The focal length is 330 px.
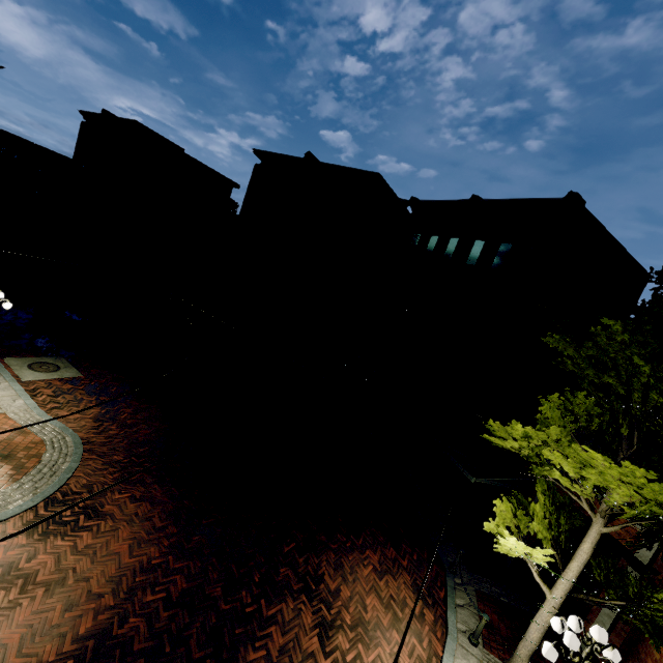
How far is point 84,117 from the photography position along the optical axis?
37.1 meters

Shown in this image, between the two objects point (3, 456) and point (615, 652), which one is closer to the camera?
point (615, 652)

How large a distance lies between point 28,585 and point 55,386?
28.0ft

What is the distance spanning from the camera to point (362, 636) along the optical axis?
8.03 meters

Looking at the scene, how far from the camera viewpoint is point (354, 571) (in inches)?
386

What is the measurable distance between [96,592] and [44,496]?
123 inches

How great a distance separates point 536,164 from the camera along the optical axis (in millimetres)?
73875

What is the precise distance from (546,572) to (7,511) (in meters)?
15.9

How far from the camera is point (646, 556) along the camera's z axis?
8.98m

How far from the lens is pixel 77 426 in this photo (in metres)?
11.4

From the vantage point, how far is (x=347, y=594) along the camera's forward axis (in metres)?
8.98

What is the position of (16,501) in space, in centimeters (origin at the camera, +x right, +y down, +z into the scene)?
(-768, 415, 807)

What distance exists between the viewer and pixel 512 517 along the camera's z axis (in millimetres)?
8922

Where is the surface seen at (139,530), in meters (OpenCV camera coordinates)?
(-4.97, 5.16, 8.57)

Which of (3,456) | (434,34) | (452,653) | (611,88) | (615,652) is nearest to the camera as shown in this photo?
(615,652)

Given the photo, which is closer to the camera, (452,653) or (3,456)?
(452,653)

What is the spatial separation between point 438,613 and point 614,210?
276 feet

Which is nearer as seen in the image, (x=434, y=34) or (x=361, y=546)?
(x=361, y=546)

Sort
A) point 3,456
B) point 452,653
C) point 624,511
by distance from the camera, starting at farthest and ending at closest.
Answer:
1. point 3,456
2. point 452,653
3. point 624,511

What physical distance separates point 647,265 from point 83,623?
88.4 metres

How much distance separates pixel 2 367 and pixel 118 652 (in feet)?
38.9

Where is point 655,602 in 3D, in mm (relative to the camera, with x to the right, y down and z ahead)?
(6954, 5819, 7121)

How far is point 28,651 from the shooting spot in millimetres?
5715
